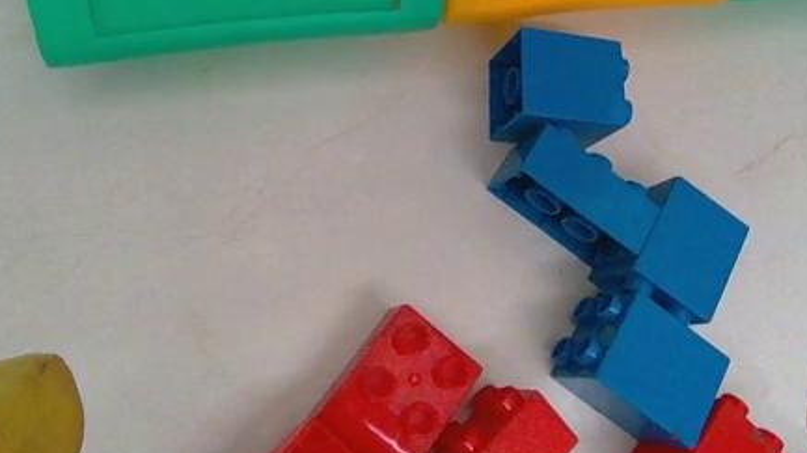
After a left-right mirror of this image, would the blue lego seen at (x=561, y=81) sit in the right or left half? left
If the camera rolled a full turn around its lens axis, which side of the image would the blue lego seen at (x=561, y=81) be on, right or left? right
